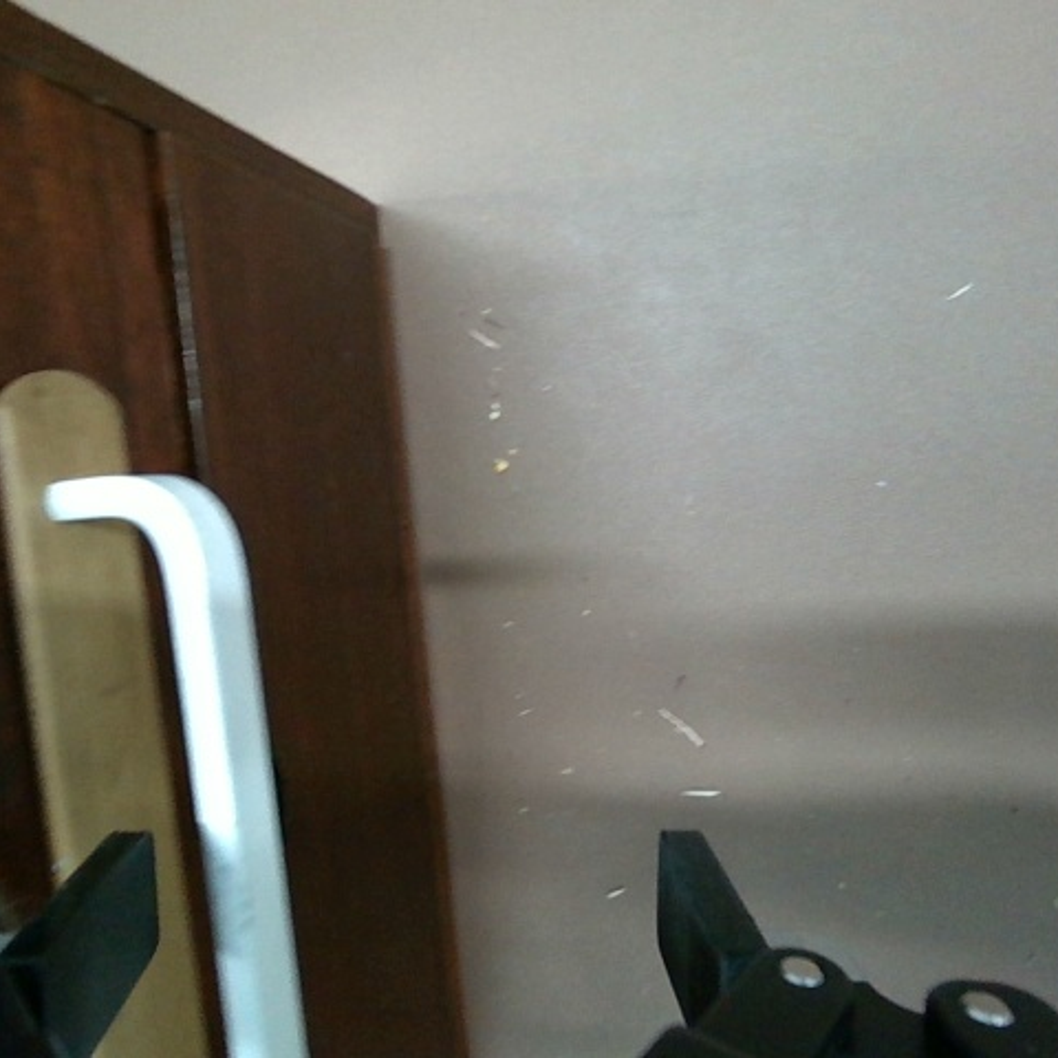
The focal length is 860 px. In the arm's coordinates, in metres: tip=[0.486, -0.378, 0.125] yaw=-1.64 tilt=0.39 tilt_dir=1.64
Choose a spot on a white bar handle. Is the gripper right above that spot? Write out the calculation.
White bar handle: pixel (195, 538)
Going straight down, the gripper lands at: (578, 673)
Error right in the image ~ -0.027 m
Error up in the image ~ 0.064 m
Image right, in the arm's axes = (cos(yaw), sin(yaw)) = (cos(-1.64), sin(-1.64)) = (-0.069, -0.998)
Image up, in the arm's axes = (-sin(yaw), cos(yaw)) = (0.998, -0.069)
Move = error right * image right + error up * image up = -0.027 * (-0.069, -0.998) + 0.064 * (0.998, -0.069) = (0.066, 0.023) m
Goal = tip + move = (0.486, -0.378) + (0.066, 0.023) = (0.552, -0.355) m
Distance to move = sqrt(0.066**2 + 0.023**2) = 0.070 m
Lined up (within 0.02 m)? 0.070 >= 0.02, so no
